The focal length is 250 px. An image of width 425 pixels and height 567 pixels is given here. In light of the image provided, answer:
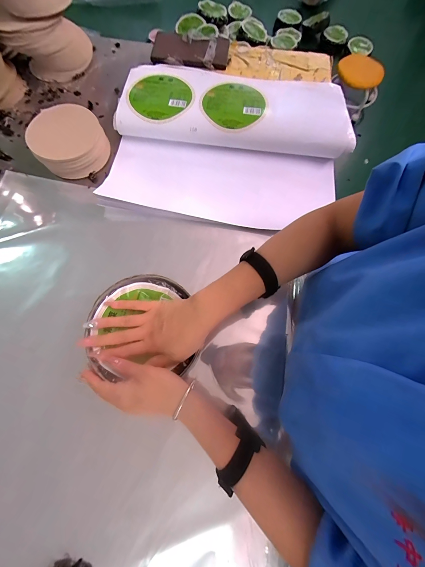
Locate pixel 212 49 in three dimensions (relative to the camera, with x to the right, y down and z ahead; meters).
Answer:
(0.000, -0.549, 0.590)

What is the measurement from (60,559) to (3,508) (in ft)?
0.350

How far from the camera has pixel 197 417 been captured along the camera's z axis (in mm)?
323

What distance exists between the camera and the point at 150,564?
341 millimetres

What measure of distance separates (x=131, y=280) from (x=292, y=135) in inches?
18.10

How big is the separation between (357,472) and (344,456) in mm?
14

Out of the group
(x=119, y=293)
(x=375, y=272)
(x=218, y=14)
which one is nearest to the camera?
(x=375, y=272)

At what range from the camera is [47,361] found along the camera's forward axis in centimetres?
44.9

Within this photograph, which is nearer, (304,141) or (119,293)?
(119,293)

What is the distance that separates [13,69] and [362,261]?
84.5cm

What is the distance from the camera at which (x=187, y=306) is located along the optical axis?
0.349m

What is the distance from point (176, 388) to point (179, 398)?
13 millimetres

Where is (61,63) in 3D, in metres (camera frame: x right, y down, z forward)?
(-0.351, -0.512, 0.584)

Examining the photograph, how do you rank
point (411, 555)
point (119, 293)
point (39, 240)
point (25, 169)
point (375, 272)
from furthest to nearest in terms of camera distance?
point (25, 169) > point (39, 240) > point (119, 293) > point (375, 272) > point (411, 555)

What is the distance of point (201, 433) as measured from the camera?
1.039ft

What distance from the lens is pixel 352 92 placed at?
1263 millimetres

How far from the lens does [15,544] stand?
0.338m

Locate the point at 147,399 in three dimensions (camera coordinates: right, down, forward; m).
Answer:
(-0.083, 0.149, 0.323)

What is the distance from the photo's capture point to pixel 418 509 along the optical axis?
17.1 cm

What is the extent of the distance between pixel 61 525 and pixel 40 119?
0.673m

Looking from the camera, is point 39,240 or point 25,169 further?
point 25,169

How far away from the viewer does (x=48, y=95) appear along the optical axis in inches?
23.53

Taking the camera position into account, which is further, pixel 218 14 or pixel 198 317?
pixel 218 14
